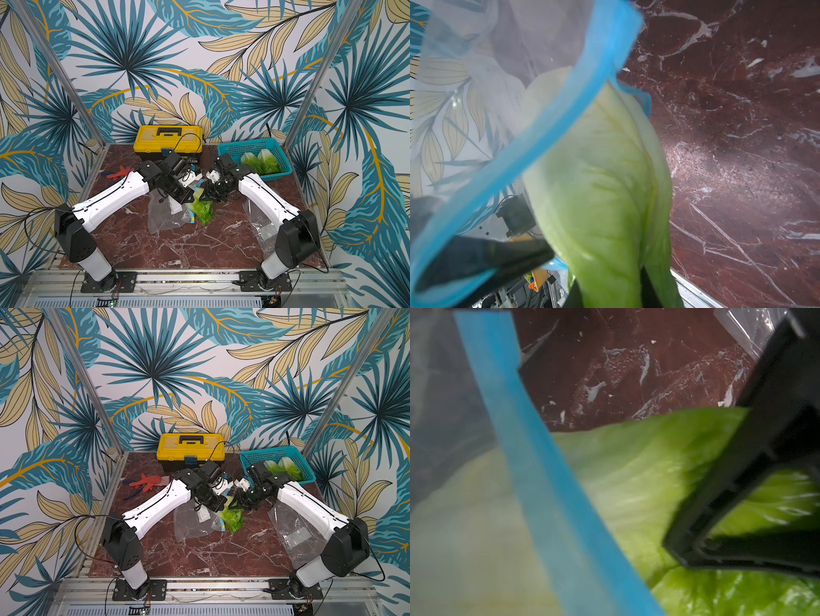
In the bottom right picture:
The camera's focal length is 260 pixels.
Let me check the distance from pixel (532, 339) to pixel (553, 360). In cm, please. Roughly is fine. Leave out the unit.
2
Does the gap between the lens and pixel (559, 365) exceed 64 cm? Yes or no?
No
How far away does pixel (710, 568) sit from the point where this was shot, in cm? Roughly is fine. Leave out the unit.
9
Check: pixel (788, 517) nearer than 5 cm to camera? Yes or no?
No
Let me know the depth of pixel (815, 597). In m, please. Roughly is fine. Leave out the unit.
0.08
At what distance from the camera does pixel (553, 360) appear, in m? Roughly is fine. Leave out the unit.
0.27
